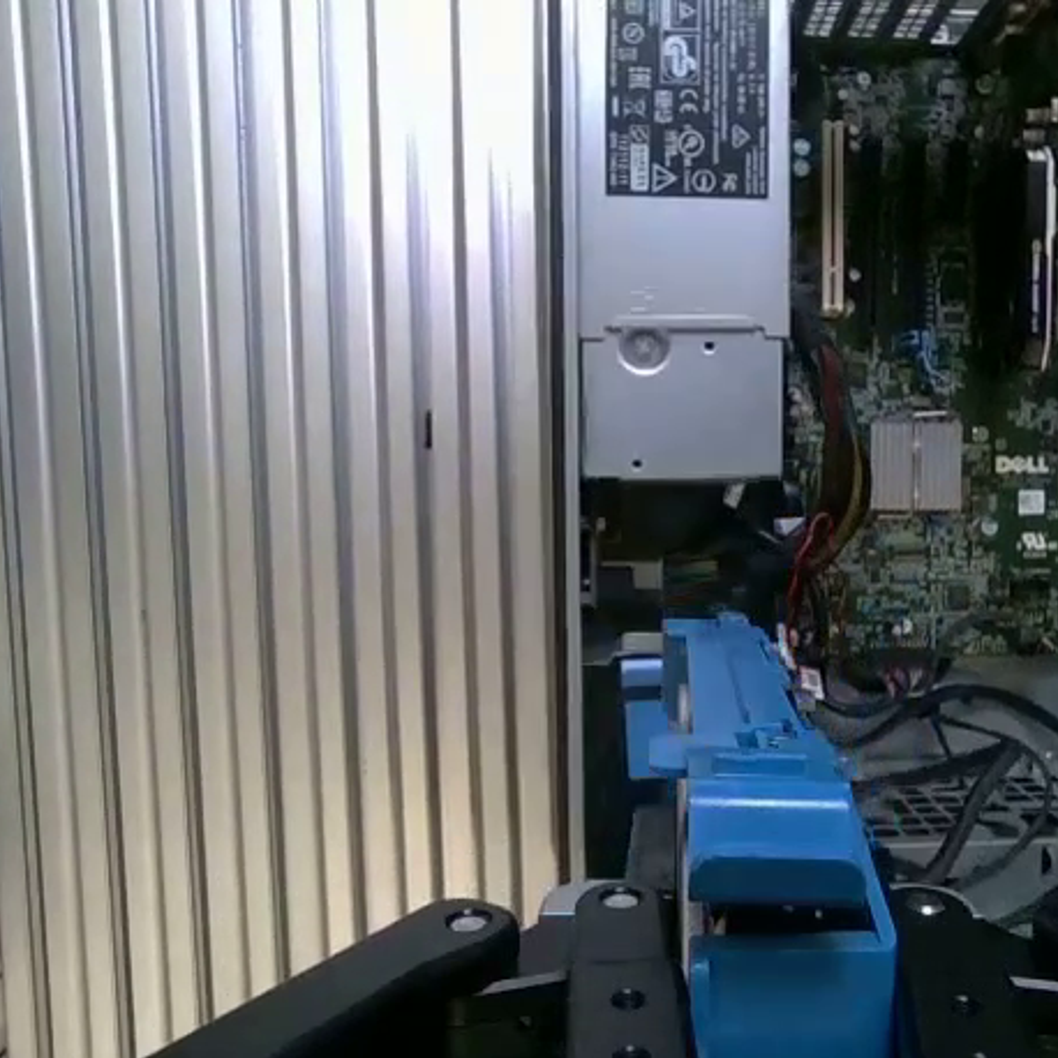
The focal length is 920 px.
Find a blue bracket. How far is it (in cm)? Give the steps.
Location: (788, 1006)
Opposite edges: (685, 871), (863, 829)
Apparent size = sqrt((863 - 685)**2 + (871 - 829)**2) = 183 px
Real size ~ 2.2 cm
Distance from the camera = focal length * real size / apparent size = 920 * 2.2 / 183 = 11.1 cm
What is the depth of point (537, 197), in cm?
46.4
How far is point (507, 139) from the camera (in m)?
0.459
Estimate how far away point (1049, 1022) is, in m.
0.106
